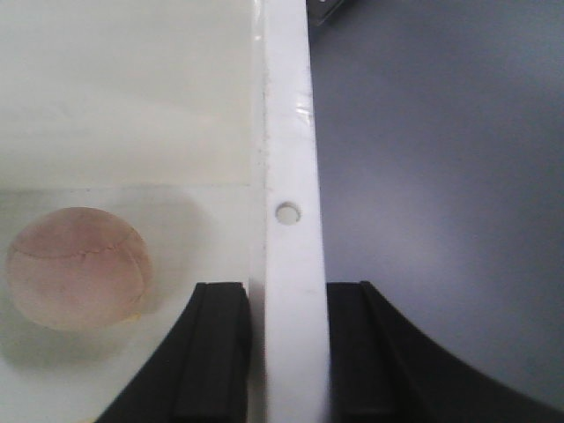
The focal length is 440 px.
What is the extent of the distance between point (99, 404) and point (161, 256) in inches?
4.30

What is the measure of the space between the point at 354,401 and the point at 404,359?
12 millimetres

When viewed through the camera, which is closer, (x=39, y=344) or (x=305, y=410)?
(x=305, y=410)

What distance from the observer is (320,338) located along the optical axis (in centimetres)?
8.9

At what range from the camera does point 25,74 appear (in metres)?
0.23

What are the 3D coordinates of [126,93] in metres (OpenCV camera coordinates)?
(-0.088, -0.059, 0.248)

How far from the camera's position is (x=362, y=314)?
0.10 meters

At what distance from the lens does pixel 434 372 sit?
2.93 inches

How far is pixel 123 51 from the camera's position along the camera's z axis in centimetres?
21.3

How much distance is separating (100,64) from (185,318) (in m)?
0.17

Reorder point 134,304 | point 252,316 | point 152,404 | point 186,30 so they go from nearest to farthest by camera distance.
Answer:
1. point 152,404
2. point 252,316
3. point 186,30
4. point 134,304

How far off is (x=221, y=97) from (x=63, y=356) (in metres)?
0.21

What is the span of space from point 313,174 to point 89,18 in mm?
146

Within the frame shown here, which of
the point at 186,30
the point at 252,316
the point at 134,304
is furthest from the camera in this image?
the point at 134,304

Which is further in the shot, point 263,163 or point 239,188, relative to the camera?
point 239,188

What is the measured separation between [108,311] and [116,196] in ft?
0.38

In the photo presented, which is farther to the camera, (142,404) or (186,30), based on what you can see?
(186,30)

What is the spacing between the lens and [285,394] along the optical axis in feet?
0.27

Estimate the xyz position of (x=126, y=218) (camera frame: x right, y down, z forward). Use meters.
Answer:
(-0.126, 0.018, 0.357)

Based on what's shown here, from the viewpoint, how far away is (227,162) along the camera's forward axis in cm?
33.8

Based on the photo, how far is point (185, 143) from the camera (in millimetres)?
310

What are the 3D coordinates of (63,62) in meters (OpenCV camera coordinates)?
(-0.109, -0.068, 0.220)

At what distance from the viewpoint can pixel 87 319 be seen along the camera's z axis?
0.898ft
